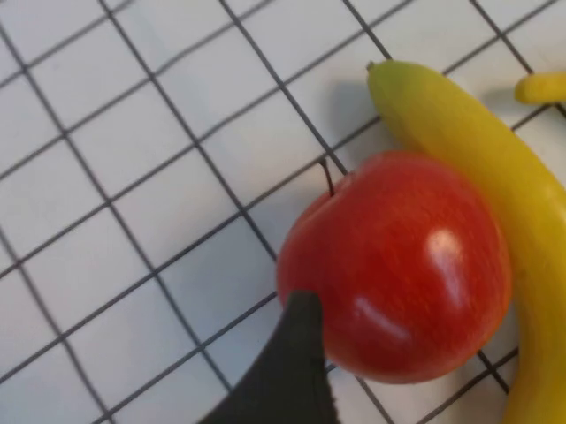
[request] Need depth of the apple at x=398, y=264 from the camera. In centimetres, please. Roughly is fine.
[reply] around 14 cm
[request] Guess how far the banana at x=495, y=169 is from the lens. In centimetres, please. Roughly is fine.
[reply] around 20 cm
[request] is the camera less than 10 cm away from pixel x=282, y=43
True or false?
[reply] false
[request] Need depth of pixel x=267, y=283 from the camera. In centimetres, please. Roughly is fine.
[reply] around 24 cm
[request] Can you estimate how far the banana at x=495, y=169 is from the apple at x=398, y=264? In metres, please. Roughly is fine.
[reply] around 0.08 m
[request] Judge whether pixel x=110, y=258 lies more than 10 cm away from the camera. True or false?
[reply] true
